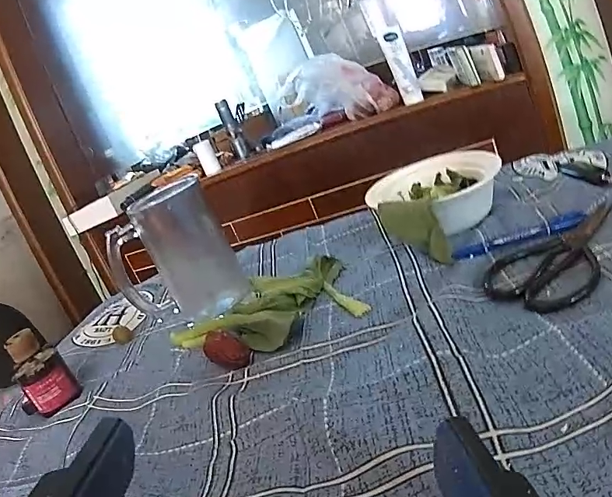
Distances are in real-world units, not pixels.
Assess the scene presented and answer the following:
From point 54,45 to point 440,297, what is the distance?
4.743 ft

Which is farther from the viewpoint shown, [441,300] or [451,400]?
[441,300]

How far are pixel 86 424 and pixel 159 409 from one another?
0.079 meters

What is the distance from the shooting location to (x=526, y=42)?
799 mm

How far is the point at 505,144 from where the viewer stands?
0.868 m

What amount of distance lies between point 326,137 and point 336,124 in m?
0.046

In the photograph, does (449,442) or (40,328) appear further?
(40,328)

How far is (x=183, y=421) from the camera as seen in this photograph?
1.074ft

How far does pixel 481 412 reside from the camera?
225 millimetres

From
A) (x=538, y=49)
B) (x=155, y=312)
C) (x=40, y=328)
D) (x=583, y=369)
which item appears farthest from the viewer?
(x=40, y=328)

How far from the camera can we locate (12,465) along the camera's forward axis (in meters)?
0.347

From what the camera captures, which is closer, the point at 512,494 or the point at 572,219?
the point at 512,494

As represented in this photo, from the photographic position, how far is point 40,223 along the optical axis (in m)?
1.395

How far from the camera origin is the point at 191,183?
0.444 metres

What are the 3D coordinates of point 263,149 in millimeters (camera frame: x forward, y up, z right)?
(1089, 229, -97)

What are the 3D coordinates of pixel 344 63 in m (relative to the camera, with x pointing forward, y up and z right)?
(0.954, 0.390, 0.082)

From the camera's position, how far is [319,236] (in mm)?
592

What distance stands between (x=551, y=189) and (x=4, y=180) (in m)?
1.479

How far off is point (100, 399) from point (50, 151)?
3.491ft

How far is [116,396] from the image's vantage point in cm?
40.3

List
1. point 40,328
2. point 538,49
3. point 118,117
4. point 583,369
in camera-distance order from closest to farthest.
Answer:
point 583,369
point 538,49
point 118,117
point 40,328

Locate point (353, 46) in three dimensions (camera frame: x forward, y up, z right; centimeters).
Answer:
(101.9, 46.1, 11.0)

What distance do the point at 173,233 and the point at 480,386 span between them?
31.0 centimetres
